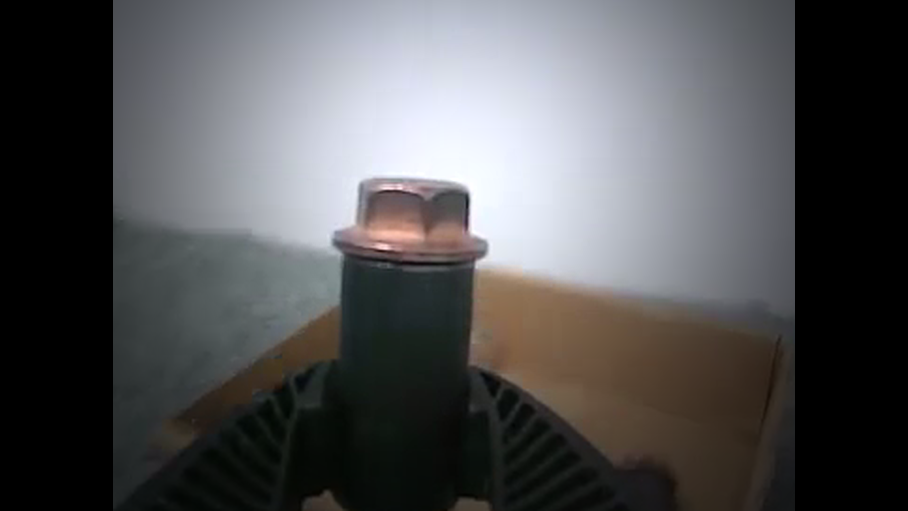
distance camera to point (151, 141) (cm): 57.3
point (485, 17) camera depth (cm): 46.1
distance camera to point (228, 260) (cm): 53.8
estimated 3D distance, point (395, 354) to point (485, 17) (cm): 37.5
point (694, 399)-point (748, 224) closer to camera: point (694, 399)
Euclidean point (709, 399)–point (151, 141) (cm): 40.7
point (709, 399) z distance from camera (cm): 34.4
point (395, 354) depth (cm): 11.6
